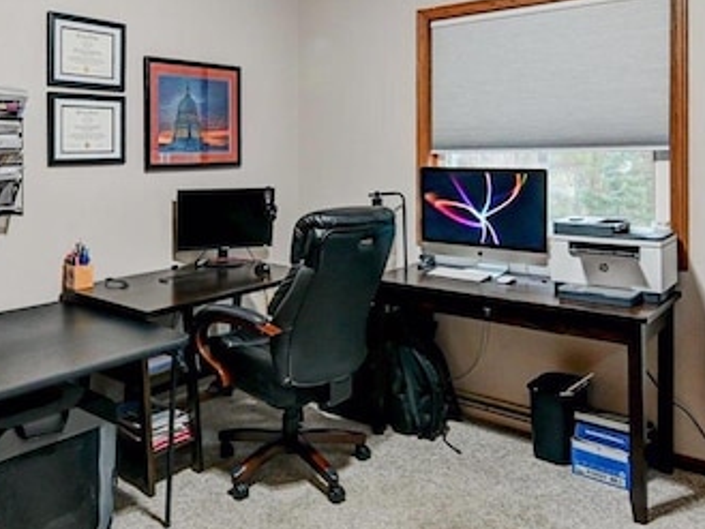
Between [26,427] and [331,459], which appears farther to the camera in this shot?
[331,459]

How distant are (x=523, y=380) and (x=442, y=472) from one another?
2.47 feet

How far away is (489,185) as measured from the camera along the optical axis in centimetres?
362

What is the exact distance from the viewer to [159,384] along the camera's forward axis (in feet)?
11.4

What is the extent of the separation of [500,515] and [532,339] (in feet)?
3.49

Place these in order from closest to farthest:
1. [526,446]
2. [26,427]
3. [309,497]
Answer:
[26,427] < [309,497] < [526,446]

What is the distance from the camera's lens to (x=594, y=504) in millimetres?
2914

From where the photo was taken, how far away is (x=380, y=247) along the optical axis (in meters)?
2.90

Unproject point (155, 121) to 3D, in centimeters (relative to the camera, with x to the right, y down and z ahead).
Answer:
(-93, -67, 357)

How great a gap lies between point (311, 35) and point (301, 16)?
0.14m

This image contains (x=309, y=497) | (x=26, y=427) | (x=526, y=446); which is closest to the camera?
(x=26, y=427)

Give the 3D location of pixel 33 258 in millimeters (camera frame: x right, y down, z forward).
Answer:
(-1321, -27, 3052)

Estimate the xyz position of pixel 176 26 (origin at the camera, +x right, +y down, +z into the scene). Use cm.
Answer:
(-85, -113, 367)

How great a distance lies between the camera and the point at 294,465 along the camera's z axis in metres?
3.18

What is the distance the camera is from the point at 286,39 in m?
4.33

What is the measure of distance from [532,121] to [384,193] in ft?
2.74

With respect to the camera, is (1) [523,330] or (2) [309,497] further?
(1) [523,330]

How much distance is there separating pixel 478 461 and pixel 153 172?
6.53 ft

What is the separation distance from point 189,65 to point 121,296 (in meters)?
1.30

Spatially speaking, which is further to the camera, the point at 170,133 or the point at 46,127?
the point at 170,133

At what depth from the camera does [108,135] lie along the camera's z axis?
334cm

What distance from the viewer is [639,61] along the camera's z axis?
10.8 ft

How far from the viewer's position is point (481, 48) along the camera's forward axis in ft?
12.3
